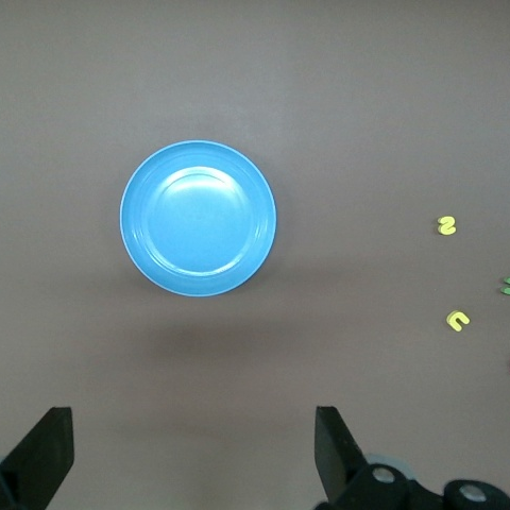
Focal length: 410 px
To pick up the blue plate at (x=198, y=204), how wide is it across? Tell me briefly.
I'd say 0.196 m.
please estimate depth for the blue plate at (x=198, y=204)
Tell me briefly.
It's about 0.534 m away.
